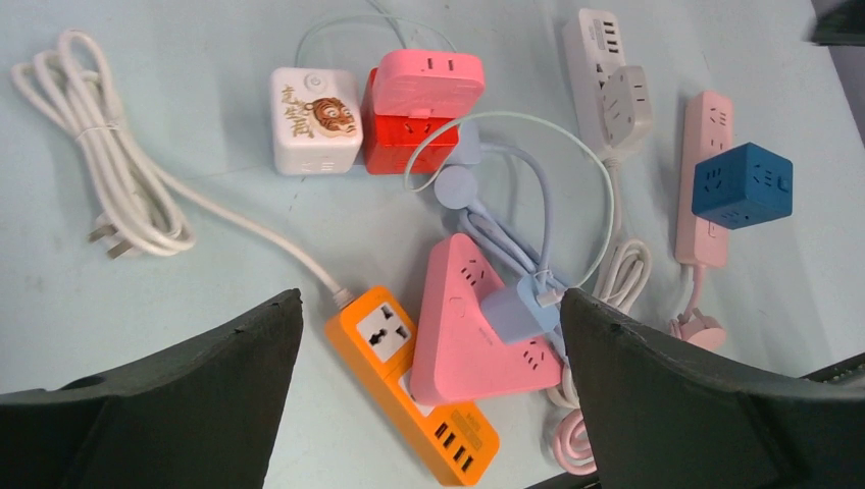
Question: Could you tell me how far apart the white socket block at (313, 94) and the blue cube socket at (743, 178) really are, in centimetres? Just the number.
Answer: 38.6

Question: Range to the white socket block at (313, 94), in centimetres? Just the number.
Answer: 28.8

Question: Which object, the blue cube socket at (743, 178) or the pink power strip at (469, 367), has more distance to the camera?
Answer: blue cube socket

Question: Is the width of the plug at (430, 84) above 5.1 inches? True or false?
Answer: False

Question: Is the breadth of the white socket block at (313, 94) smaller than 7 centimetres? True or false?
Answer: True

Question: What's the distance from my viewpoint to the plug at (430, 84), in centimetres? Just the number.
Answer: 26.1

